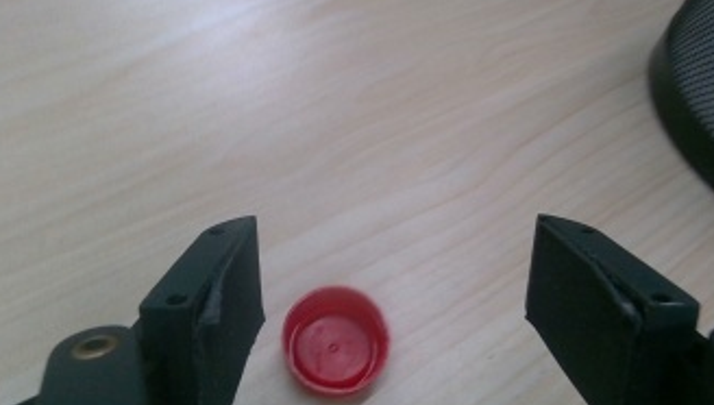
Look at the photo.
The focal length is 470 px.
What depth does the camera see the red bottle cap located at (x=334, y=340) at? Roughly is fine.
6 in
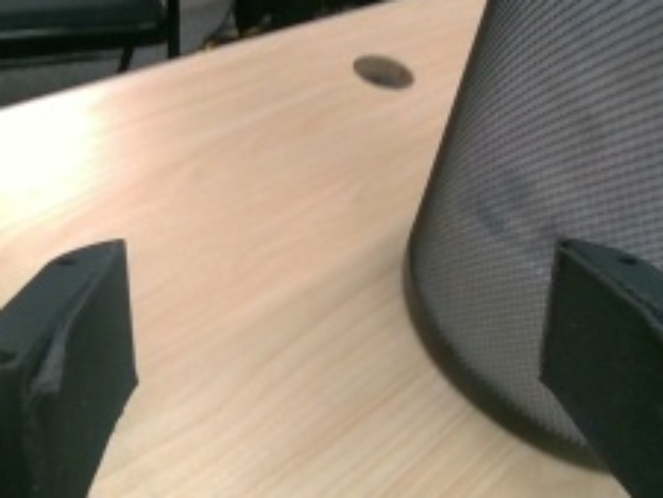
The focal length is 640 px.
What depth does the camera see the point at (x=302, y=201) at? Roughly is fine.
15 in
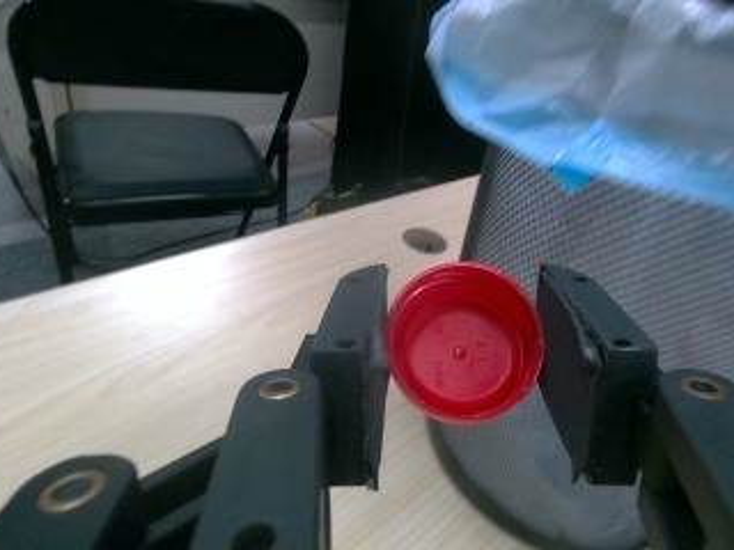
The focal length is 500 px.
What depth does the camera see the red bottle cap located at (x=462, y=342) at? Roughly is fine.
4 in
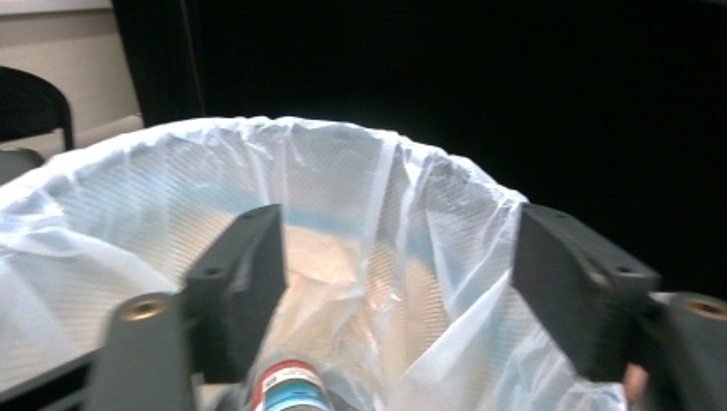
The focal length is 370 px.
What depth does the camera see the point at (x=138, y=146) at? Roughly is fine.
7 in
